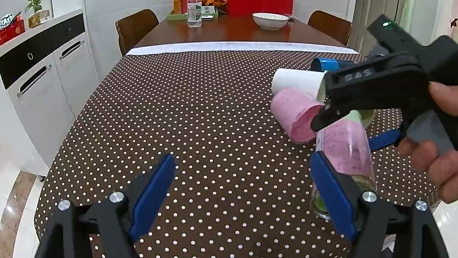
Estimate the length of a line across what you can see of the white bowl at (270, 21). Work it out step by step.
True size ≈ 15.0 cm
Edge pixels: (253, 19), (287, 23)
Size in pixels = √((287 - 253)² + (23 - 19)²) = 34 px
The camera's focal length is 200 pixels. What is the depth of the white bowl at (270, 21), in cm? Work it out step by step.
Depth = focal length × true size / size in pixels = 200 × 15.0 / 34 = 88.2 cm
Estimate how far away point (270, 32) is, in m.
0.816
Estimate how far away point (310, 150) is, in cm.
26.6
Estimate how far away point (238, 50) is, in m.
0.584
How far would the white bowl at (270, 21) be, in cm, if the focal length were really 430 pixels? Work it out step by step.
Depth = focal length × true size / size in pixels = 430 × 15.0 / 34 = 189.7 cm
